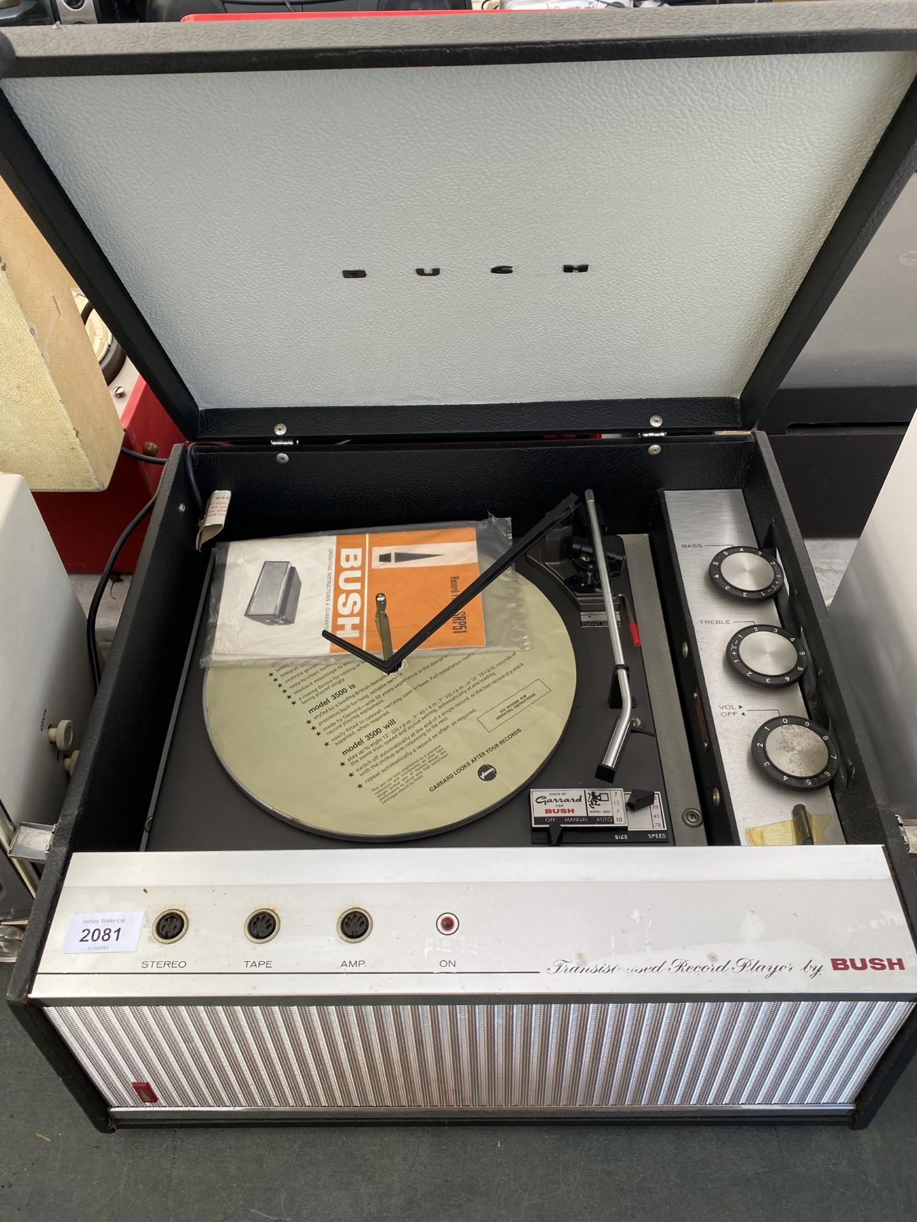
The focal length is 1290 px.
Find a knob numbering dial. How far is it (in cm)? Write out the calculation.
Position in the image: (795, 753)
Edge pixels: (754, 736), (837, 770)
Apparent size = √((837 - 754)² + (770 - 736)²) = 90 px
Actual size ≈ 5.7 cm
Depth = focal length × actual size / apparent size = 1290 × 5.7 / 90 = 81.7 cm
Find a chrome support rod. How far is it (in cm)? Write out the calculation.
Position in the image: (616, 649)
Edge pixels: (590, 488), (611, 781)
Apparent size = √((611 - 590)² + (781 - 488)²) = 294 px
Actual size ≈ 19.5 cm
Depth = focal length × actual size / apparent size = 1290 × 19.5 / 294 = 85.6 cm
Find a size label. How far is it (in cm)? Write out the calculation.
Position in the image: (102, 932)
Edge pixels: (63, 937), (141, 928)
Apparent size = √((141 - 63)² + (937 - 928)²) = 79 px
Actual size ≈ 4.3 cm
Depth = focal length × actual size / apparent size = 1290 × 4.3 / 79 = 70.2 cm
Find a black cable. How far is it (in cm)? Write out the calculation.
Position in the image: (100, 593)
Edge pixels: (93, 688), (154, 492)
Apparent size = √((154 - 93)² + (688 - 492)²) = 205 px
Actual size ≈ 15.6 cm
Depth = focal length × actual size / apparent size = 1290 × 15.6 / 205 = 98.2 cm
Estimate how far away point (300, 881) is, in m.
0.737
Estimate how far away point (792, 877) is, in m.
0.734
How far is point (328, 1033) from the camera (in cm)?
73.7
